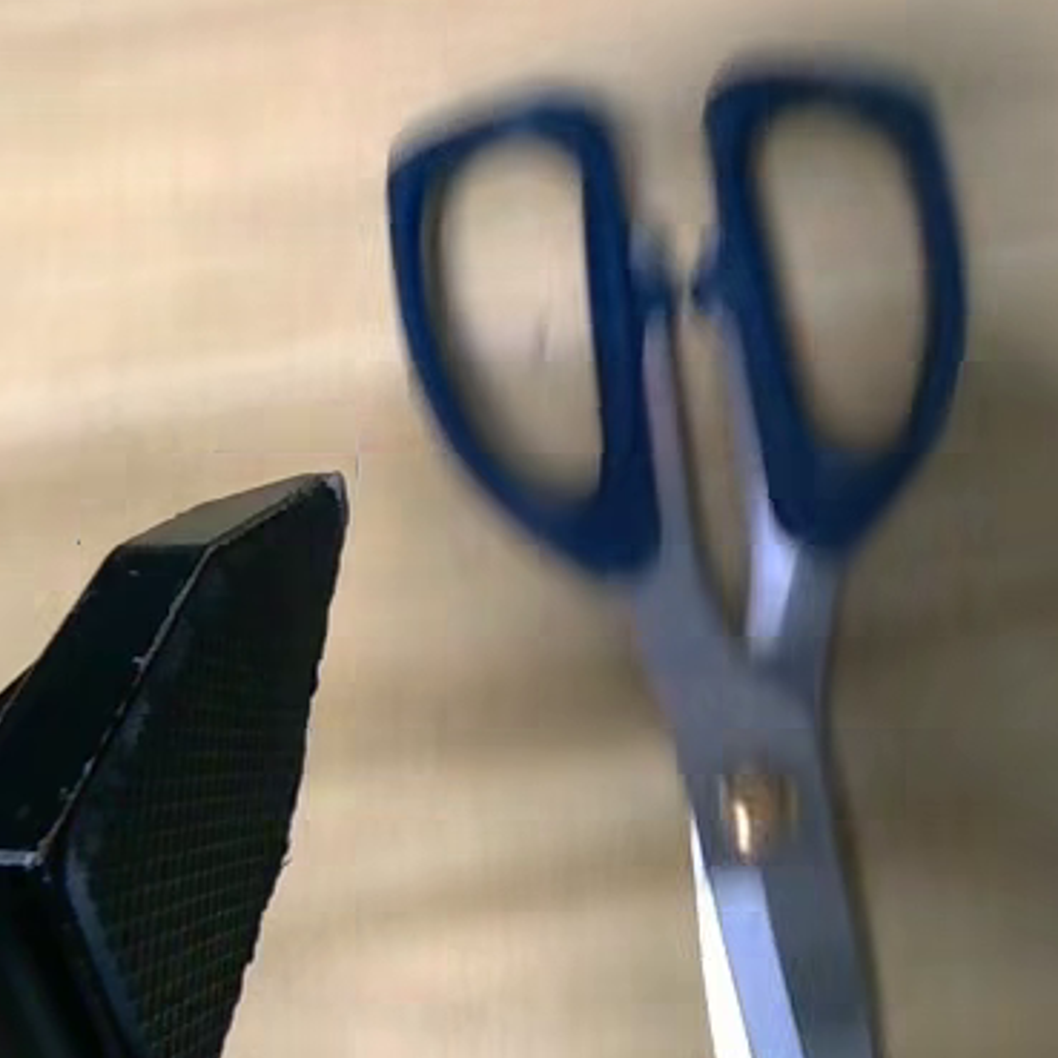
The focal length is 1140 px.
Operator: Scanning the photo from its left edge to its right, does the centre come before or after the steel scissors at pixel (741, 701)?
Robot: before
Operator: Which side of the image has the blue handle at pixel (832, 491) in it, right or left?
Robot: right
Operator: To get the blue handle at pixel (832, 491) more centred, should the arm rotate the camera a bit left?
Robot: no
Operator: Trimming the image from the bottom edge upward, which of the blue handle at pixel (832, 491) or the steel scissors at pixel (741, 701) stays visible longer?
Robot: the blue handle
